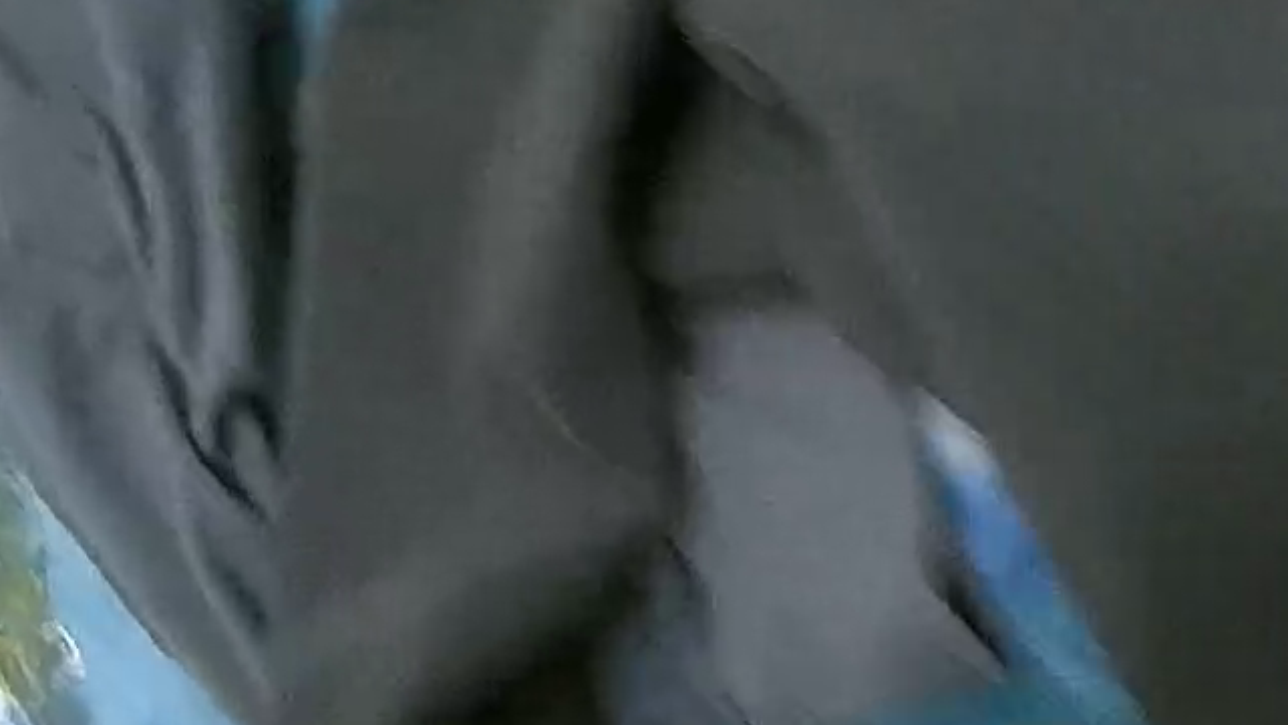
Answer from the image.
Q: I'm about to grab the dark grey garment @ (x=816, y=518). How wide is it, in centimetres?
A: About 5.3 centimetres
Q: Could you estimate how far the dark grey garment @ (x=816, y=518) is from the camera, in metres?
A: About 0.243 metres
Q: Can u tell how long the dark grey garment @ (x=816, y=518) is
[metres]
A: About 0.087 metres
